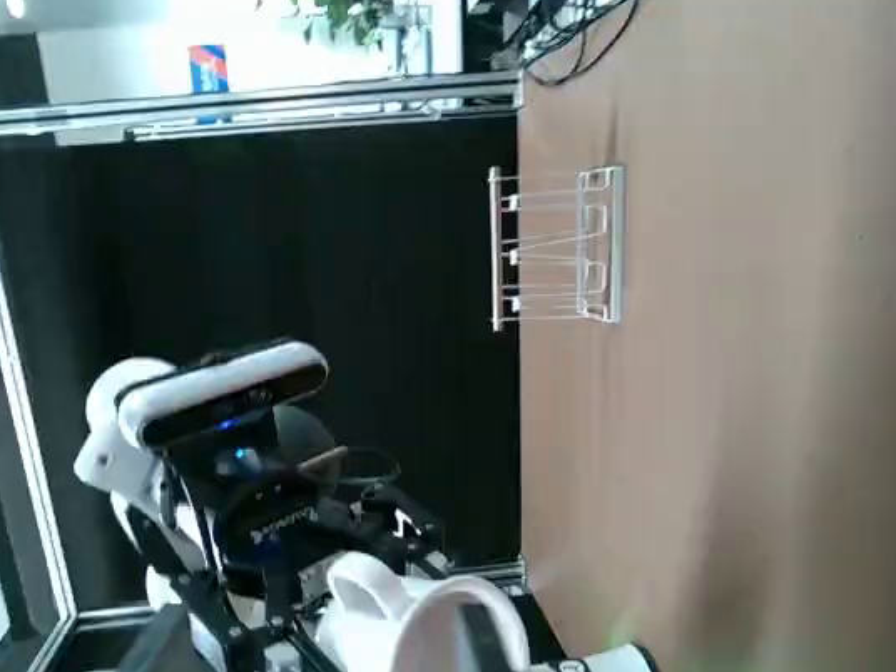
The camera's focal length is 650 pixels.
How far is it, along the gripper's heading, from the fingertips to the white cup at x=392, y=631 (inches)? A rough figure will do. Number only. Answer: 2
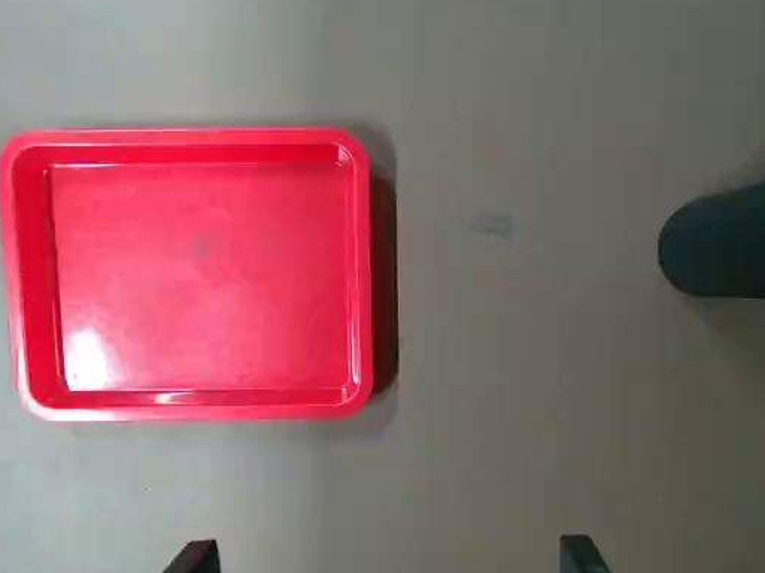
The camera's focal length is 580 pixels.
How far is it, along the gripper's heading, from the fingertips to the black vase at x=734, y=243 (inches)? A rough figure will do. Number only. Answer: 11
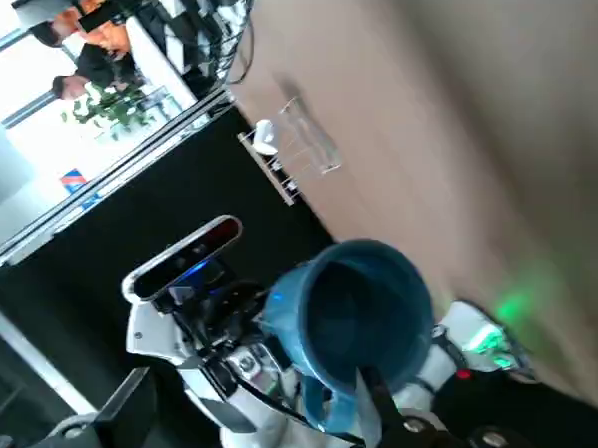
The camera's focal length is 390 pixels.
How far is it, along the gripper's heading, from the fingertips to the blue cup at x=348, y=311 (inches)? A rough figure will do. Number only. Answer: 3
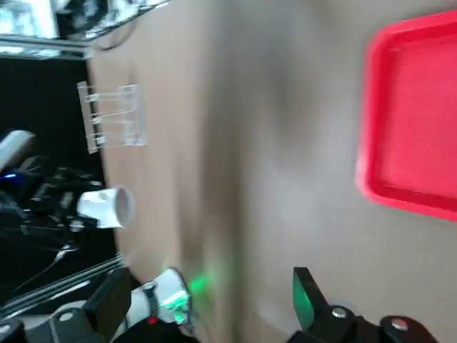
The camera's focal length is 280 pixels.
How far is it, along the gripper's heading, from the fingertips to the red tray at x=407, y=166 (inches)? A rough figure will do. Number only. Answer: 11
